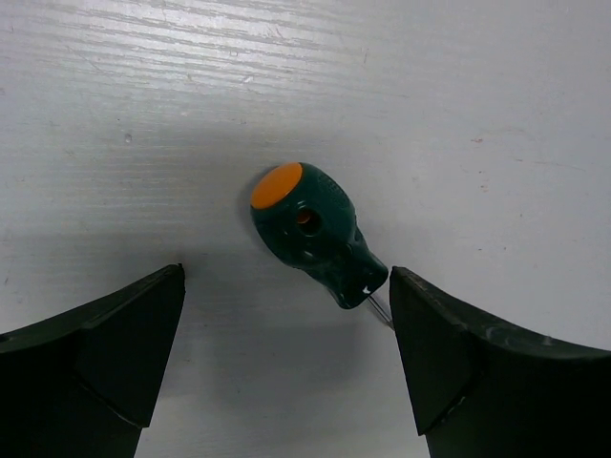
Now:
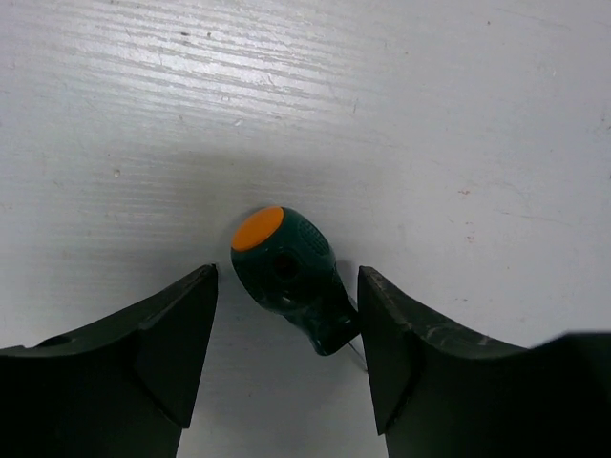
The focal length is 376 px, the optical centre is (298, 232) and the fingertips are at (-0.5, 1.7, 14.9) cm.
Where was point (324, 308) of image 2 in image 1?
[346, 261]
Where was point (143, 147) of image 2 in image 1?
[153, 110]
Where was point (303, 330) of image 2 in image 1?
[325, 284]
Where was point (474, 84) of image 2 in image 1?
[485, 26]
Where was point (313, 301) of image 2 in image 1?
[336, 254]
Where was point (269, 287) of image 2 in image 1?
[292, 242]
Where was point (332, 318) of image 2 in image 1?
[355, 270]
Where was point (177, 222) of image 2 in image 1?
[192, 186]
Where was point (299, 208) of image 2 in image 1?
[315, 164]
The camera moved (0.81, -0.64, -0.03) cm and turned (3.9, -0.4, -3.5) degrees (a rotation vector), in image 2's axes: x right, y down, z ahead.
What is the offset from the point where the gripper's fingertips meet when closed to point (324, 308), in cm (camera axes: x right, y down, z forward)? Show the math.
In image 1: (346, 261)
Lens distortion: small
Corrected for the turn = (346, 261) rotated by (-3.9, 0.4, 3.5) degrees = (346, 290)
Disparity in x = 346 - 324 = 22 px
Pixels from centre = 346 - 298 = 48 px
Depth = (focal length * move right - pixels from centre * move ahead) / disparity = (376 * 0.81 - 48 * (-0.03)) / 22 = (304.56 - (-1.44)) / 22 = 306 / 22 = 13.9 cm
Right of the camera = (x - centre x) * depth / focal length = (324 - 298) * 13.9 / 376 = 1.0 cm
Down from the camera = (y - centre y) * depth / focal length = (308 - 232) * 13.9 / 376 = 2.8 cm
Offset = (right, down, depth) - fingertips = (1.0, 2.8, 13.9) - (-0.5, 1.7, 14.9) = (1.5, 1.1, -1.0) cm
Between the fingers? yes
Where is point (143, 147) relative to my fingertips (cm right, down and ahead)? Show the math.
In image 1: (153, 110)
Lens distortion: small
Corrected for the turn = (153, 110) rotated by (-3.9, 0.4, 3.5) degrees = (166, 130)
Disparity in x = 166 - 143 = 23 px
Pixels from centre = 166 - 298 = -132 px
Depth = (focal length * move right - pixels from centre * move ahead) / disparity = (376 * 0.81 - (-132) * (-0.03)) / 23 = (304.56 - 3.96) / 23 = 300.6 / 23 = 13.1 cm
Right of the camera = (x - centre x) * depth / focal length = (143 - 298) * 13.1 / 376 = -5.4 cm
Down from the camera = (y - centre y) * depth / focal length = (147 - 232) * 13.1 / 376 = -3.0 cm
Offset = (right, down, depth) - fingertips = (-5.4, -3.0, 13.1) - (-0.5, 1.7, 14.9) = (-4.9, -4.7, -1.8) cm
Between the fingers? no
